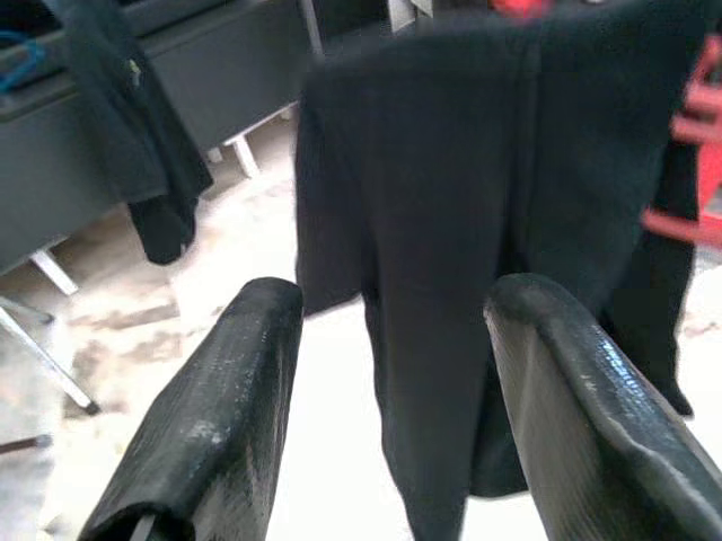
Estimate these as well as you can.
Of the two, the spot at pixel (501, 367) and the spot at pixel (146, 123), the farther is the spot at pixel (146, 123).
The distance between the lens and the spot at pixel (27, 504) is 955 millimetres.
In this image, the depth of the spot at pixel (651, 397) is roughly 60 millimetres.
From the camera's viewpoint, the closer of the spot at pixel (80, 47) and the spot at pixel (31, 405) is the spot at pixel (80, 47).
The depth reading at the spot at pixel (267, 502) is 72 millimetres.
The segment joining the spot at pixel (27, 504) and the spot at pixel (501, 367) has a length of 1225 millimetres.
